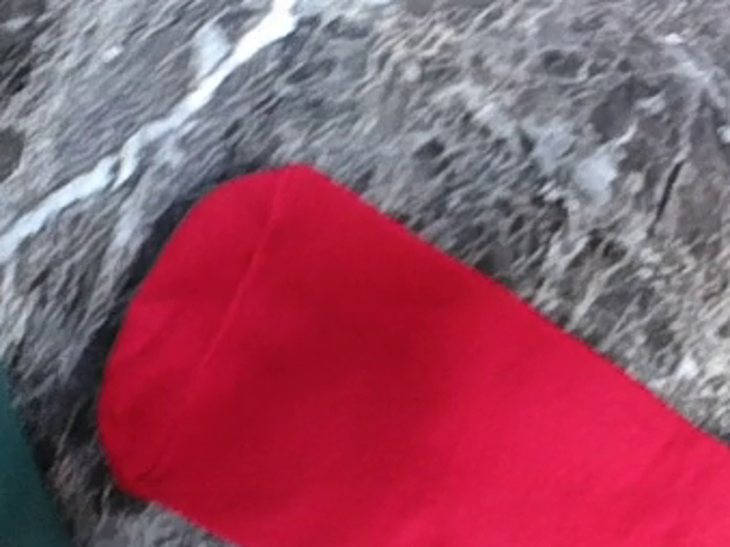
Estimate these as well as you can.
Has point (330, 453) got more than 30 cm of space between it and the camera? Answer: No
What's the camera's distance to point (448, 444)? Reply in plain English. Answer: As far as I can tell, point (448, 444) is 15.9 cm from the camera.
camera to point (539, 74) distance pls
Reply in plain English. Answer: In this image, the depth of point (539, 74) is roughly 16.8 cm.
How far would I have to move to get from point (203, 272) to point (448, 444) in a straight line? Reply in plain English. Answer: In the real scene, point (203, 272) and point (448, 444) are separated by 6.5 cm, point to point.
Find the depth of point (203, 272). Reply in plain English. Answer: From the lens, point (203, 272) is about 15.9 cm away.
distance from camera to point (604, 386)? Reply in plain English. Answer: The depth of point (604, 386) is 15.9 cm.
